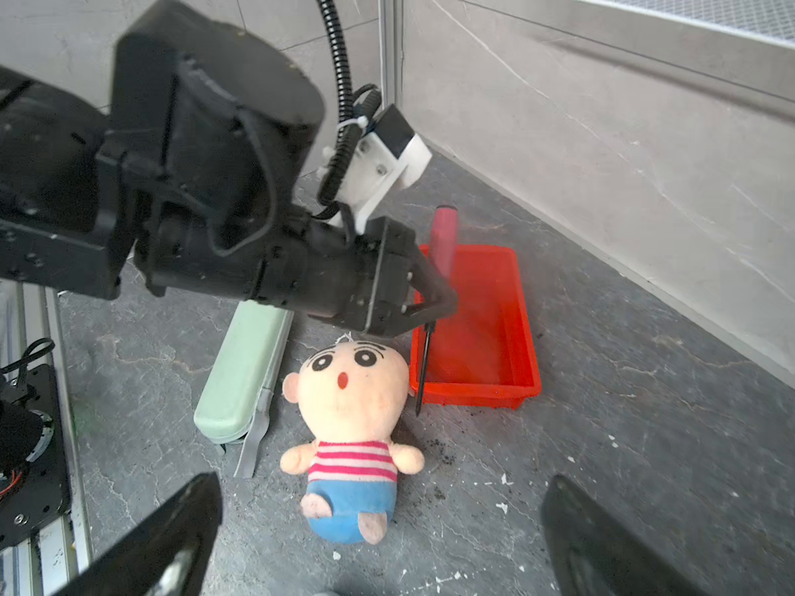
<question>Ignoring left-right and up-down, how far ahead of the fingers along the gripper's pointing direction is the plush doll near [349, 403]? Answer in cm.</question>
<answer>17.8 cm.</answer>
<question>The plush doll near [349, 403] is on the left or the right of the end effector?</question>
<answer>I'm going with left.</answer>
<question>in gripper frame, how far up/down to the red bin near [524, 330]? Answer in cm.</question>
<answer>The up/down move of the end effector in its own frame that lines it up with the red bin near [524, 330] is 11.6 cm down.</answer>
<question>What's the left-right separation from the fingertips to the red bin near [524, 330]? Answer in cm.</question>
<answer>Maybe 16.3 cm right.</answer>
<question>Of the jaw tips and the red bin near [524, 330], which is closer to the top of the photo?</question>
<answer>The red bin near [524, 330] is closer to the top edge than the jaw tips.</answer>
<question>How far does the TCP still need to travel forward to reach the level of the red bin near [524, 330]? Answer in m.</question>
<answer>Approximately 0.259 m.</answer>
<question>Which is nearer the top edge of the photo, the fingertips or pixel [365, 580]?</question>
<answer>The fingertips are closer to the top edge than pixel [365, 580].</answer>
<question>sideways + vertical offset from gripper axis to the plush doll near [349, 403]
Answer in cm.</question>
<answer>Move the gripper 3.0 cm left and 13.9 cm down.</answer>
